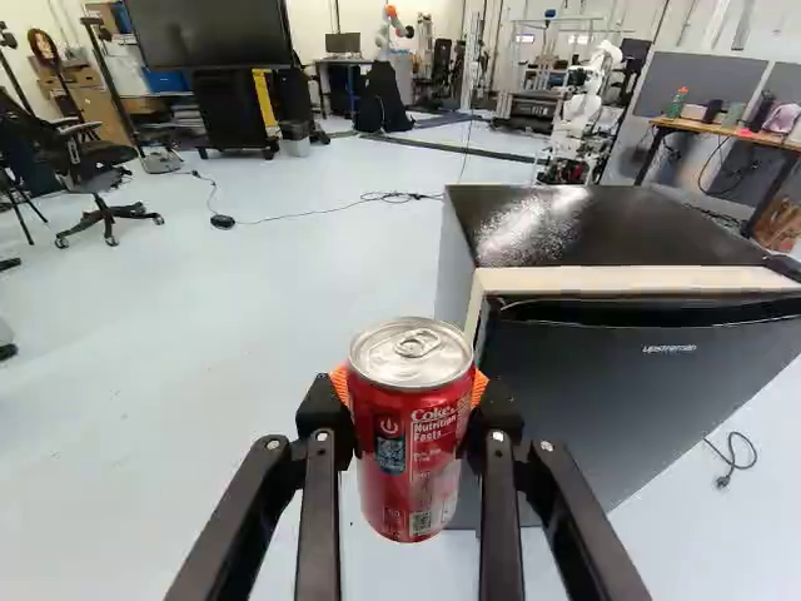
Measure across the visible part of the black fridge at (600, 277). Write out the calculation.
True span ≈ 54.5 cm
Edges: (526, 188), (721, 421)
Apparent span = √((721 − 526)² + (421 − 188)²) = 304 px
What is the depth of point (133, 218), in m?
2.255
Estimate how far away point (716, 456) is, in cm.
102.0
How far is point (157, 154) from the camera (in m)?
3.220
